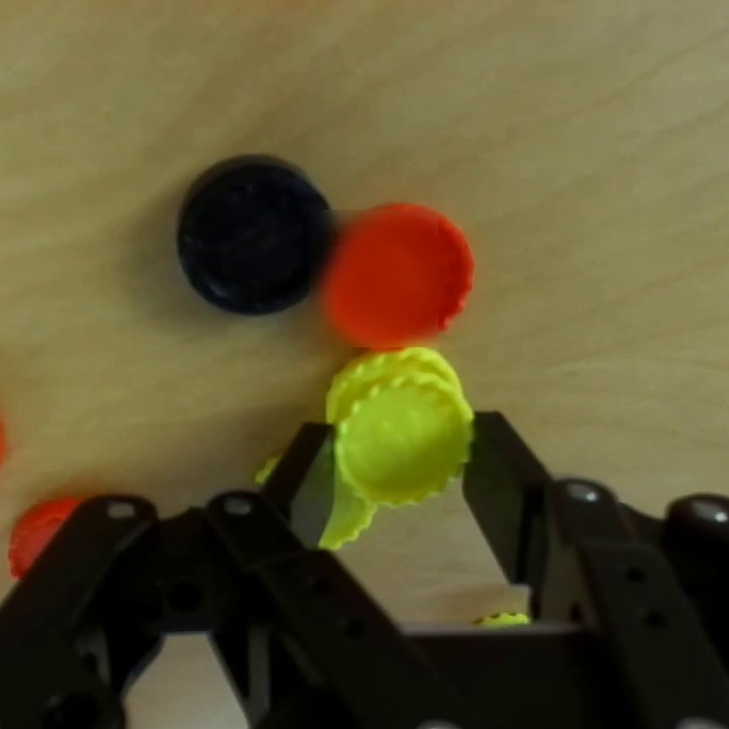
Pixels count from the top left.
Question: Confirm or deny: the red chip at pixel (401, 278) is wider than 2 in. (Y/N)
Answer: N

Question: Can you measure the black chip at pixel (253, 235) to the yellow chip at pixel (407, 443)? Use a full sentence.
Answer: A string stretched from the black chip at pixel (253, 235) to the yellow chip at pixel (407, 443) would measure 2.3 in.

